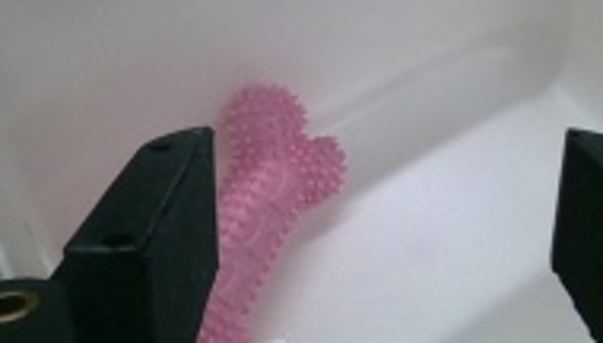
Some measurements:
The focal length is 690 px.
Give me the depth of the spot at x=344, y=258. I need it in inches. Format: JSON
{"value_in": 11.3}

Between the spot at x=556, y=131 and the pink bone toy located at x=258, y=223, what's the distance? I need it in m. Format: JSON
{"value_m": 0.158}

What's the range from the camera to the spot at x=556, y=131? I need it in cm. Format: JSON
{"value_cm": 32.3}

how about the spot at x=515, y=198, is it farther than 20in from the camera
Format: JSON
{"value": false}

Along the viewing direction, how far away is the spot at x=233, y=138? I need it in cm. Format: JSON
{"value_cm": 27.1}

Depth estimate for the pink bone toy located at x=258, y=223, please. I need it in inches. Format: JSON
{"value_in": 10.0}

